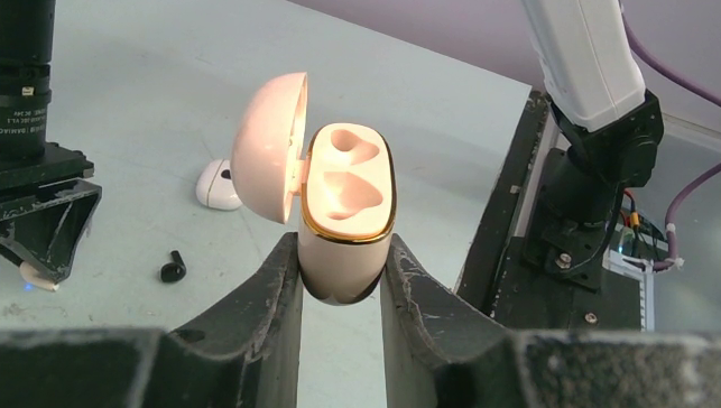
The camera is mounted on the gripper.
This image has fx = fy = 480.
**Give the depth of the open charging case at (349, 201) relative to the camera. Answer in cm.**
11.4 cm

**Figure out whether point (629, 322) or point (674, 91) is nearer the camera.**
Point (629, 322)

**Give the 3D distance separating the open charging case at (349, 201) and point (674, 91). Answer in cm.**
72.0 cm

